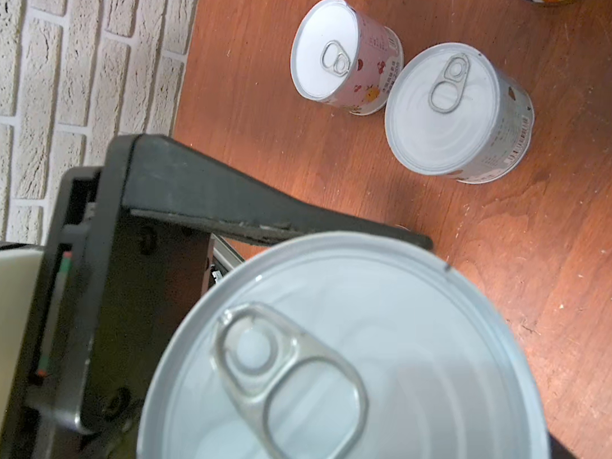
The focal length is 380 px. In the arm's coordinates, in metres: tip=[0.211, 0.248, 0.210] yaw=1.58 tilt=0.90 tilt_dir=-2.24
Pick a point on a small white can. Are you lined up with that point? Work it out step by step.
Small white can: pixel (461, 112)
Going straight down, the gripper lands at: (542, 296)
Gap right in the image ≈ -0.026 m
Gap up in the image ≈ 0.106 m
Image right, in the arm's axes = (cos(yaw), sin(yaw)) = (cos(1.58), sin(1.58)) = (-0.009, 1.000)
Image up, in the arm's axes = (-sin(yaw), cos(yaw)) = (-1.000, -0.009)
Move = gap right × image right + gap up × image up = -0.026 × (-0.009, 1.000) + 0.106 × (-1.000, -0.009) = (-0.106, -0.027) m
Target = tip + move = (0.211, 0.248) + (-0.106, -0.027) = (0.105, 0.221) m
Length of the move = √((-0.106)² + (-0.027)²) = 0.109 m
Lined up (within 0.02 m)? 0.109 ≥ 0.02, so no
